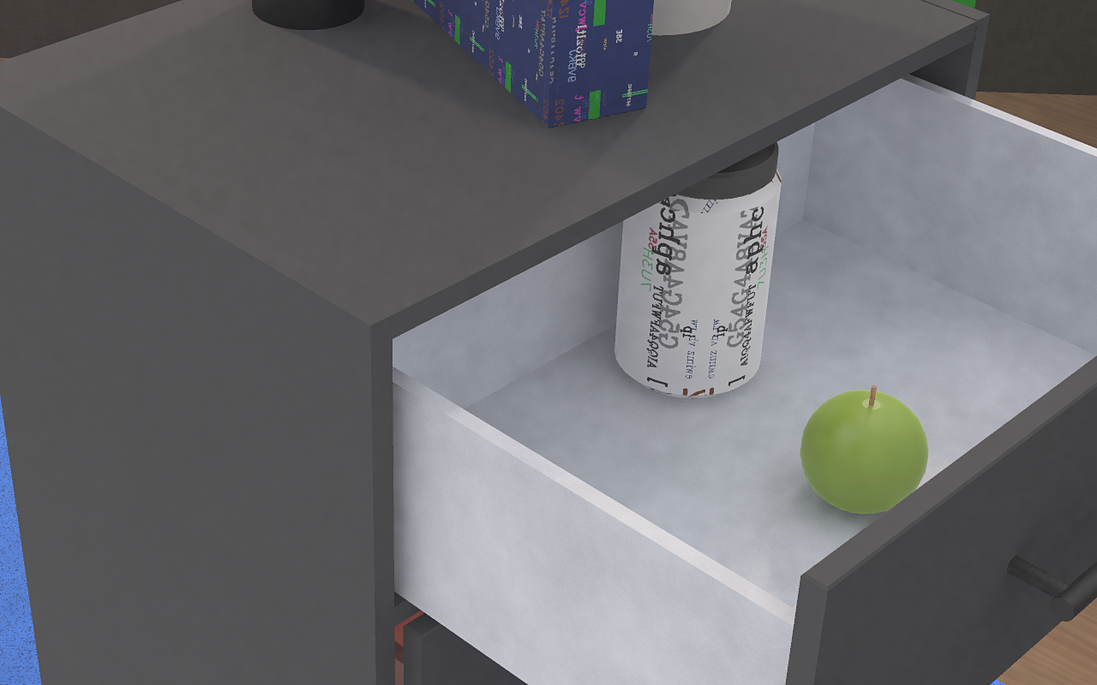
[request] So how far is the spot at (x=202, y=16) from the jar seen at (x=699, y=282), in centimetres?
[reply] My estimate is 30.0 cm.
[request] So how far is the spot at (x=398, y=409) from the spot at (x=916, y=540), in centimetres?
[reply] My estimate is 23.3 cm.
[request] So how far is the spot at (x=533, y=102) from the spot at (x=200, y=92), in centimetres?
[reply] My estimate is 16.4 cm.
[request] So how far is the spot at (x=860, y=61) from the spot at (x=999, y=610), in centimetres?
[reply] My estimate is 32.5 cm.
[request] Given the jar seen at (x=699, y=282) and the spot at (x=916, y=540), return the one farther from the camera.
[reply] The jar seen at (x=699, y=282) is farther.
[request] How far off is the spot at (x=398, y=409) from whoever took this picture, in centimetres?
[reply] 84.4 cm, roughly.
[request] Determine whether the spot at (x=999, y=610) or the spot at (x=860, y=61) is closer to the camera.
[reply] The closer one is the spot at (x=999, y=610).
